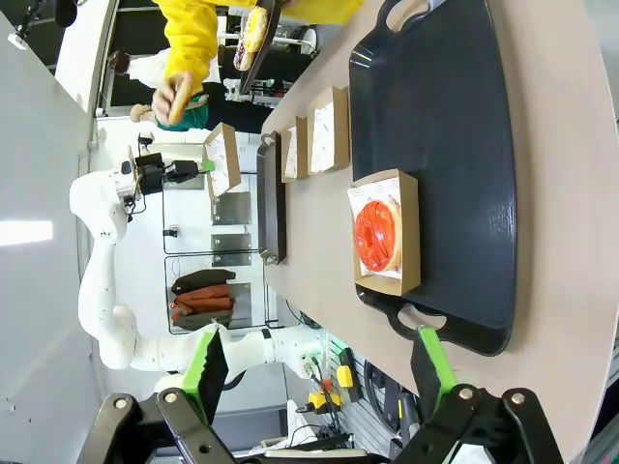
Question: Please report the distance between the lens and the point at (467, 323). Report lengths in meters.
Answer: 0.323 m, roughly.

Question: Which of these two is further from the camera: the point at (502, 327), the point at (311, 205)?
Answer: The point at (311, 205) is the farther one.

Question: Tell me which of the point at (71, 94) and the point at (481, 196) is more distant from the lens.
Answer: The point at (71, 94), by depth.

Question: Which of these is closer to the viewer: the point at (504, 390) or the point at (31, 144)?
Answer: The point at (504, 390) is closer.

